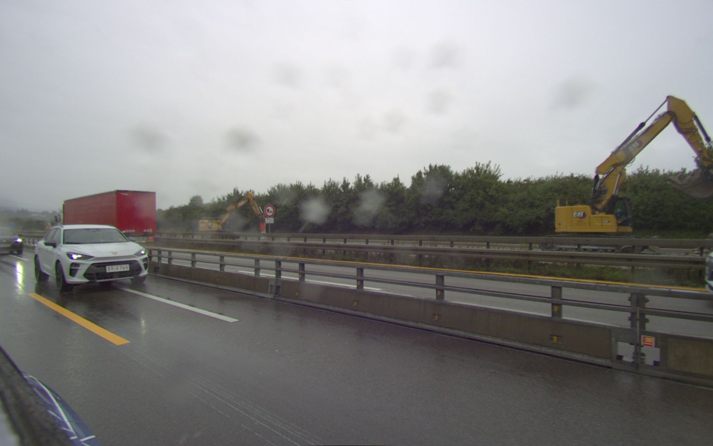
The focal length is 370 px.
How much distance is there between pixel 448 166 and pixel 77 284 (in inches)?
1528

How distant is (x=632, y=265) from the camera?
9.74 meters

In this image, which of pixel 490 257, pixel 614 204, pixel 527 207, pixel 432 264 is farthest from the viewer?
pixel 527 207

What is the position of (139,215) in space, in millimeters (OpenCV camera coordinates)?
(-14228, -393, 24981)

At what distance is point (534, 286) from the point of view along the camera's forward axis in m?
8.83

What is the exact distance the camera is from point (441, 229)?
132 ft

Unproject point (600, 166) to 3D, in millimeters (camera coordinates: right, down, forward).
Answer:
(14647, -3155, 21761)

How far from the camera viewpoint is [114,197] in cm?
2555

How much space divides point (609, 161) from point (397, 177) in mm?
26238

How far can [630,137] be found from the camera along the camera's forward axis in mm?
20661

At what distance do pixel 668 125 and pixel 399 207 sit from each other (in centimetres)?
2773

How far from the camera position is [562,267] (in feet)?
36.7

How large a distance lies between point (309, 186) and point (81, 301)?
49.8 metres

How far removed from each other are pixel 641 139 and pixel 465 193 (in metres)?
20.1

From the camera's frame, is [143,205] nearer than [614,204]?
No

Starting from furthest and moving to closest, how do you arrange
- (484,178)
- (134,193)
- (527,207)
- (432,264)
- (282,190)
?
(282,190), (484,178), (527,207), (134,193), (432,264)

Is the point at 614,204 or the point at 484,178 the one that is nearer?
the point at 614,204

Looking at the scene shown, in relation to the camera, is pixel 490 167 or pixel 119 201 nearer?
pixel 119 201

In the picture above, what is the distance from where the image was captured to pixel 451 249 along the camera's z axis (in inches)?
516

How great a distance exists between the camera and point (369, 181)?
5087 centimetres

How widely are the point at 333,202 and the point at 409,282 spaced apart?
137ft

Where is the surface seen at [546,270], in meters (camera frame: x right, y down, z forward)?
(6.16, 1.50, 11.69)

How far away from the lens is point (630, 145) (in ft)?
67.8
